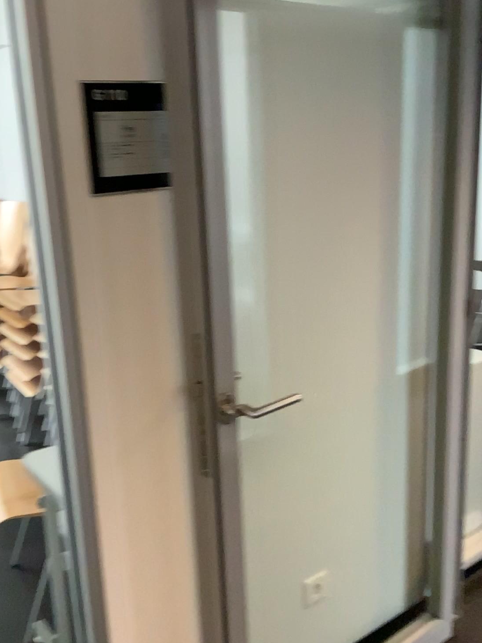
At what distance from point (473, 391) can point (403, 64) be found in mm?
1365

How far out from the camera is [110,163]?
1382 mm

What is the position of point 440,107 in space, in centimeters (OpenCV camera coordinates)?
(55, -59, 193)

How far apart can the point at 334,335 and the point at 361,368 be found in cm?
17

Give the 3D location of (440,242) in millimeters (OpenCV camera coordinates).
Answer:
(580, -229, 2048)

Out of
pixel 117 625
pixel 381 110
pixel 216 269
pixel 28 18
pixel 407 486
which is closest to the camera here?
pixel 28 18

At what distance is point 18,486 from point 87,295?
119cm

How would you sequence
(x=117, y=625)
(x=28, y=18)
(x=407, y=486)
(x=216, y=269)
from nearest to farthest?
(x=28, y=18) < (x=216, y=269) < (x=117, y=625) < (x=407, y=486)

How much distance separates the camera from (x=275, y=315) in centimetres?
176

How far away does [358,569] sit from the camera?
2189mm

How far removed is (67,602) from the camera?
2215 mm

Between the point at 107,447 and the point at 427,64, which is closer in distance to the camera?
the point at 107,447

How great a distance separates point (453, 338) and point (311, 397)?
538mm

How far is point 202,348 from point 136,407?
19 centimetres

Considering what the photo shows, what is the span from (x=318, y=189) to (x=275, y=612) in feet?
3.79

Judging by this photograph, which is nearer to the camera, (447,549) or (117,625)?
(117,625)

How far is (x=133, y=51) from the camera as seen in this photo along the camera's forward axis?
4.42ft

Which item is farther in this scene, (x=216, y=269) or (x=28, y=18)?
(x=216, y=269)

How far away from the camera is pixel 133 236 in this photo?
1.43m

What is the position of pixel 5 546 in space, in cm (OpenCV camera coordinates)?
(-97, 92, 289)

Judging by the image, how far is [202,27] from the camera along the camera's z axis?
4.50ft

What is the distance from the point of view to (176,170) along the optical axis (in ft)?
4.61

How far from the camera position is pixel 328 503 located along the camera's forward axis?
2.04m
